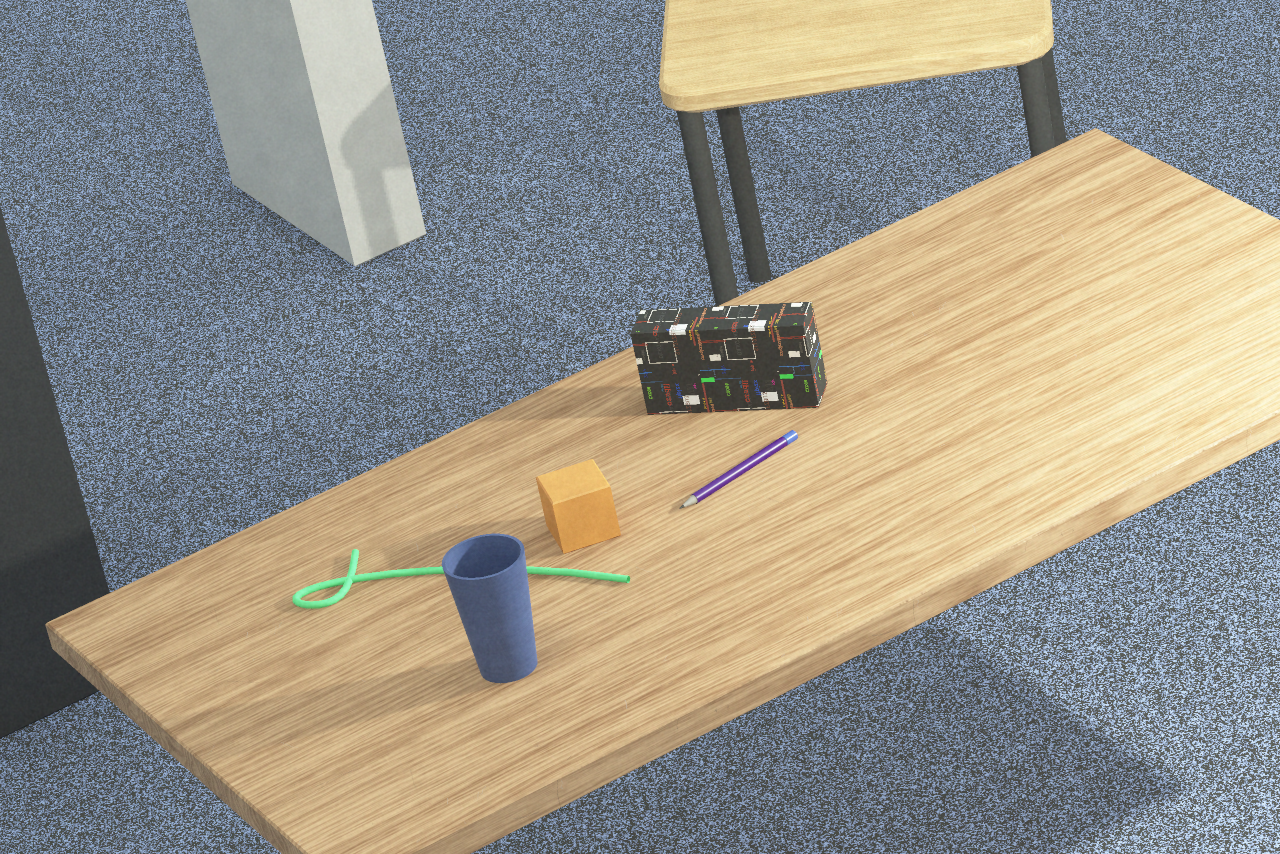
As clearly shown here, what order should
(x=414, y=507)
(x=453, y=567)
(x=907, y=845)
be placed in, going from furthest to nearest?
(x=907, y=845), (x=414, y=507), (x=453, y=567)

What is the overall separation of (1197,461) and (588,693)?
1.900 feet

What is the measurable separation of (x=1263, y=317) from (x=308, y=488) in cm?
163.9

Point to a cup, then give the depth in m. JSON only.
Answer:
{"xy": [494, 604], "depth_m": 4.018}

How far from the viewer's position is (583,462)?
4250 mm

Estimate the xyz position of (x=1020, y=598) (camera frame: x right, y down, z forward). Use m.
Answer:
(0.408, 0.184, 5.199)

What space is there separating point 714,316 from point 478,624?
468 mm

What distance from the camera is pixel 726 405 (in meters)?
4.38

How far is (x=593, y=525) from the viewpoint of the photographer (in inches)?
166.19

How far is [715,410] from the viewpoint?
14.398 ft

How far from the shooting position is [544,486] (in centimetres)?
422.6

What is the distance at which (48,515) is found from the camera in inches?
207.08

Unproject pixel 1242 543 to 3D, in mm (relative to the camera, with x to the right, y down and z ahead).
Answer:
(648, 125, 5212)

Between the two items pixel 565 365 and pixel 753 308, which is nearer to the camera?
pixel 753 308

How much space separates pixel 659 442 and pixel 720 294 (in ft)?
3.73

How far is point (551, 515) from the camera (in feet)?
13.86

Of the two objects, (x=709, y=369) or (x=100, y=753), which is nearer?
(x=709, y=369)

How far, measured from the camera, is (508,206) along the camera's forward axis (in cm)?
620.7
